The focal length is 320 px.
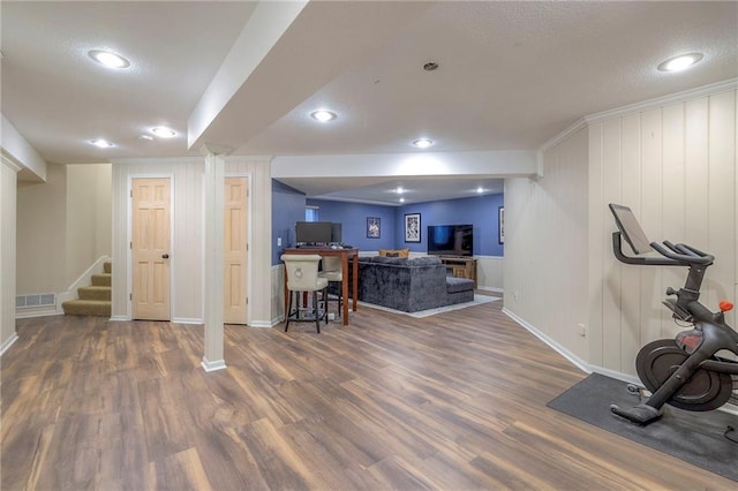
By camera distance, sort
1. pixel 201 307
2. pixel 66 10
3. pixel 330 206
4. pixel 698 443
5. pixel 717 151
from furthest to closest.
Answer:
1. pixel 330 206
2. pixel 201 307
3. pixel 717 151
4. pixel 698 443
5. pixel 66 10

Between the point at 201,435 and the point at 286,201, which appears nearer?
the point at 201,435

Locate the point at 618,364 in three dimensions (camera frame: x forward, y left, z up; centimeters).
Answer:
(276, -216, -103)

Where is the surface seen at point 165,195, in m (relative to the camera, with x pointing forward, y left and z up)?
(4.61, 2.94, 0.73)

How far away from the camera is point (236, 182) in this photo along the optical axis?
437cm

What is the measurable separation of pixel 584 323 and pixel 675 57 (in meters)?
2.17

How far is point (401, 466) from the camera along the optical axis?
5.54 ft

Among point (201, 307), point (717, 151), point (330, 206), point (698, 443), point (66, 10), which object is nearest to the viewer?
point (66, 10)

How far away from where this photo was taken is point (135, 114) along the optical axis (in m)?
2.88

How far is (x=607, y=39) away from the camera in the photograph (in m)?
1.72

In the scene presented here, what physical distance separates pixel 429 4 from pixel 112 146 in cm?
442

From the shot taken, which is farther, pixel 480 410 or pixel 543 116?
pixel 543 116

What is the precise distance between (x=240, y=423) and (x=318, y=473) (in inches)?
28.7

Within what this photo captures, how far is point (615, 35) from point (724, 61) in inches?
37.1

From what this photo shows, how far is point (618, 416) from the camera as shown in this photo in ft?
7.07

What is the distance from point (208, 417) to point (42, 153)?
4608 mm

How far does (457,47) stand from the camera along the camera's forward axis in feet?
5.86

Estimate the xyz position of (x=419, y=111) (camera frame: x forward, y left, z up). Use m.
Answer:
(2.71, -0.43, 1.14)

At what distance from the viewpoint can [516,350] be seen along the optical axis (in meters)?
3.42

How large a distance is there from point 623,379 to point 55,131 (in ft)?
19.7

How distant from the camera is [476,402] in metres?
2.34

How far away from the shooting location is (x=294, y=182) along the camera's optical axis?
4914mm
